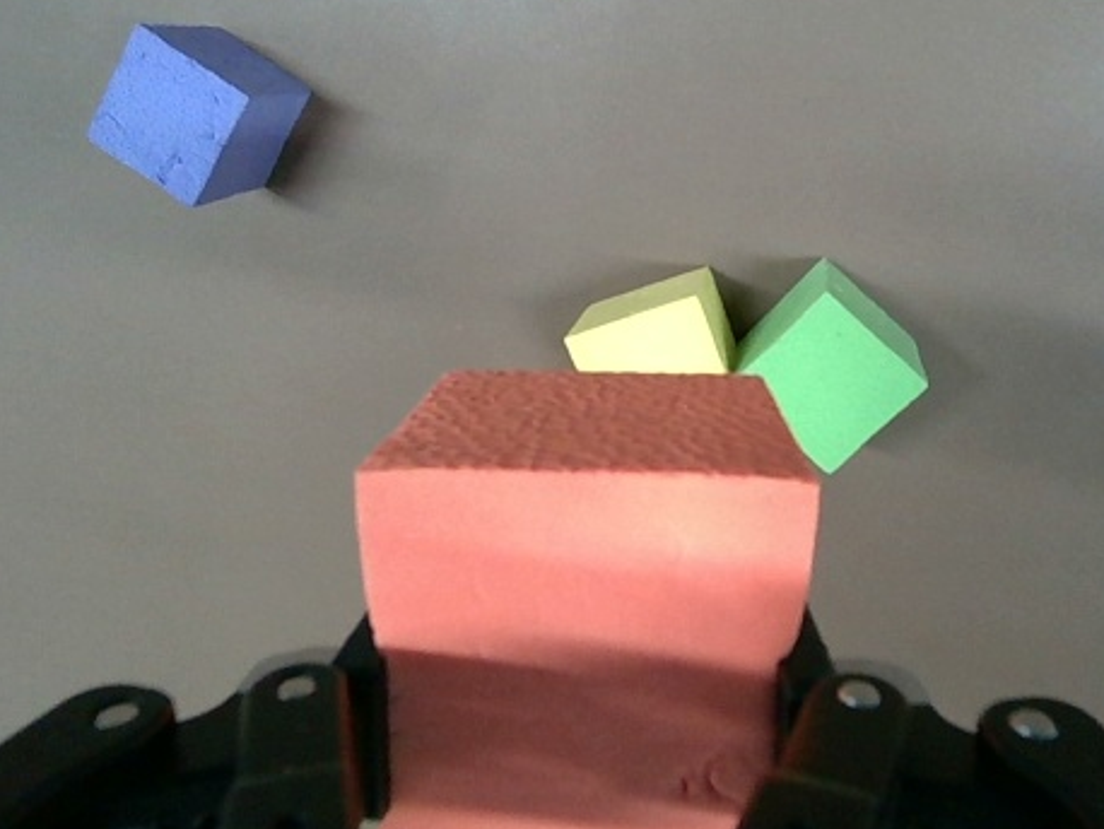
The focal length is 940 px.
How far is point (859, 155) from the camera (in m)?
0.43
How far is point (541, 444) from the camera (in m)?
0.13
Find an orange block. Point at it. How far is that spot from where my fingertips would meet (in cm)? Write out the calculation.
Where the fingertips would meet: pixel (597, 635), depth: about 16.4 cm
Orange block: pixel (586, 543), depth: about 11.9 cm
Ahead = object depth - fingertip depth = 11.9 - 16.4 = -4.5 cm
Right of the fingertips: about 0.2 cm
Down from the fingertips: about -2.9 cm
Straight-line distance = sqrt(ahead^2 + right^2 + down^2) = sqrt((-4.5)^2 + 0.2^2 + (-2.9)^2) = 5.4 cm
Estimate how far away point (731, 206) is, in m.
0.45
